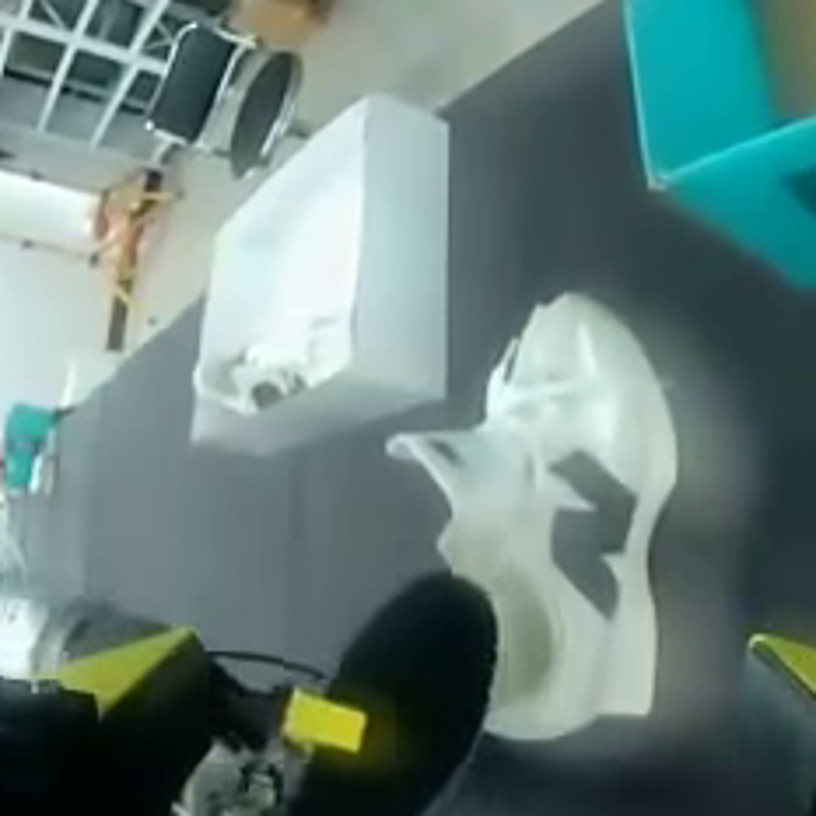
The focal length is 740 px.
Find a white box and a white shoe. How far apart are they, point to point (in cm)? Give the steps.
White box: pixel (323, 285), depth ≈ 83.9 cm
White shoe: pixel (558, 485), depth ≈ 42.5 cm
Gap in the image plane ≈ 28.5 cm
Depth gap = 83.9 - 42.5 = 41.4 cm
Distance = √(gap in the image plane² + depth gap²) = √(28.5² + 41.4²) = 50.3 cm
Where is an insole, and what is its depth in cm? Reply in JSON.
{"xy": [418, 667], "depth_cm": 36.9}
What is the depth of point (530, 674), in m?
0.412
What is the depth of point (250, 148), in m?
1.873
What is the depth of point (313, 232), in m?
0.882
